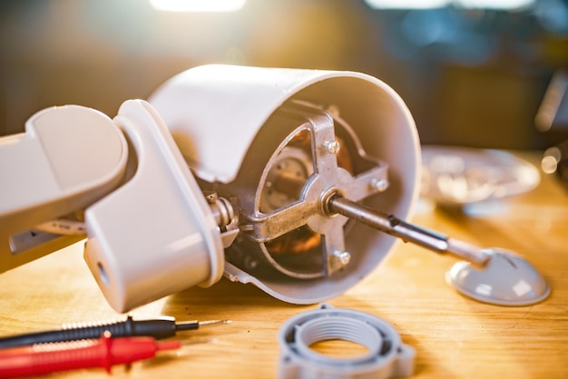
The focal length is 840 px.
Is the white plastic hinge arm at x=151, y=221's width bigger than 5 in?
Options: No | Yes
No
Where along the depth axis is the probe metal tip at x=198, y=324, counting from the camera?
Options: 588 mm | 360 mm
360 mm
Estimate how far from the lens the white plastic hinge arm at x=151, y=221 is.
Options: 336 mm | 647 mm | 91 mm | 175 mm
336 mm
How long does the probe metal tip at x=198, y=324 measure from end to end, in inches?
0.9 in.
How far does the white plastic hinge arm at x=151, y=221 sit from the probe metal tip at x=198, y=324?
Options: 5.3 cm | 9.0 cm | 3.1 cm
5.3 cm
